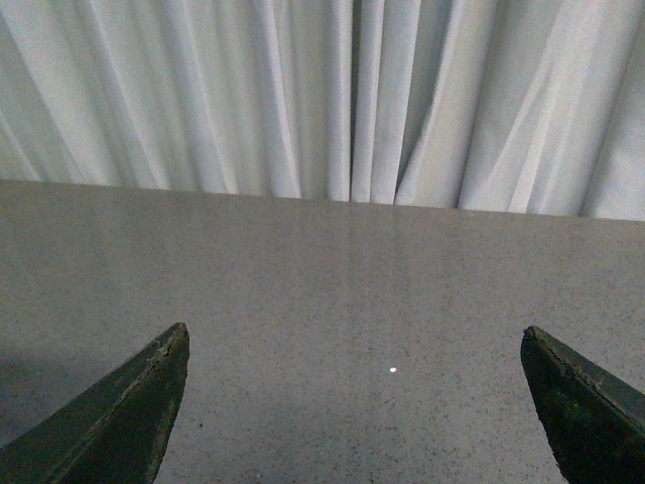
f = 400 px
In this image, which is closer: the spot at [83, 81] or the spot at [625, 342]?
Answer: the spot at [625, 342]
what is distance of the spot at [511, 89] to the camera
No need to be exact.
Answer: 0.51 m
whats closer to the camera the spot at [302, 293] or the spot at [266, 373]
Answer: the spot at [266, 373]
